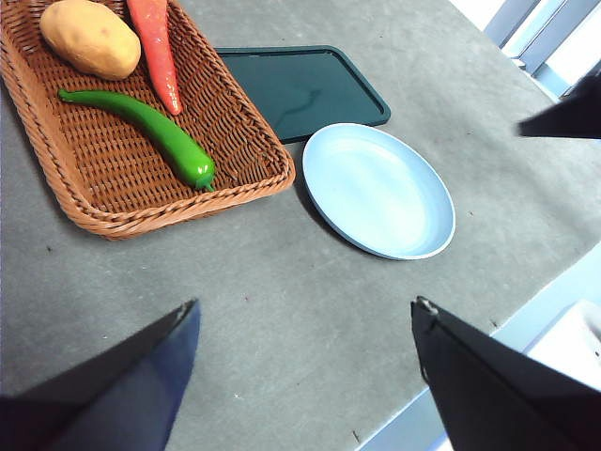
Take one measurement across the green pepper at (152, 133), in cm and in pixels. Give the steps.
Physical size ≈ 14.2 cm
Opposite edges: (87, 90), (214, 175)
Size in the image = √((214 − 87)² + (175 − 90)²) = 153 px
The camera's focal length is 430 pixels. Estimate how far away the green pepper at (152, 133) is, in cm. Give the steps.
Depth = focal length × physical size / size in the image = 430 × 14.2 / 153 = 39.9 cm
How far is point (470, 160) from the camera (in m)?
0.653
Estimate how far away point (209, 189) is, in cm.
39.8
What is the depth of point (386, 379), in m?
0.379
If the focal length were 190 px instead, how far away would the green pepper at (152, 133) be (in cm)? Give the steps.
Depth = focal length × physical size / size in the image = 190 × 14.2 / 153 = 17.6 cm
